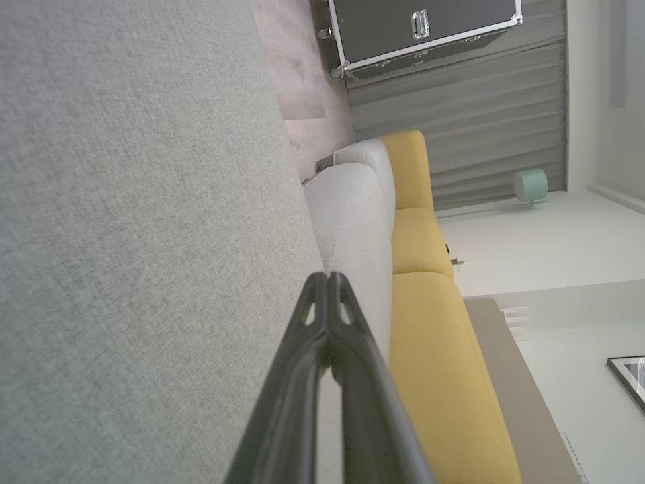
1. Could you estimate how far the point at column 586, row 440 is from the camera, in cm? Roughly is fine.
124 centimetres.
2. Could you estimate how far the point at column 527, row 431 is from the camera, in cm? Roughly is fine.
109 centimetres.
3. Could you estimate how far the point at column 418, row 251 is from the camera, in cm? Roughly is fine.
190 centimetres.
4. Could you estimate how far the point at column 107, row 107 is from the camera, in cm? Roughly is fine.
14 centimetres.
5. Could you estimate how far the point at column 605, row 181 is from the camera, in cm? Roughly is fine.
306 centimetres.
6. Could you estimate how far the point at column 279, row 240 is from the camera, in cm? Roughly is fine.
28 centimetres.
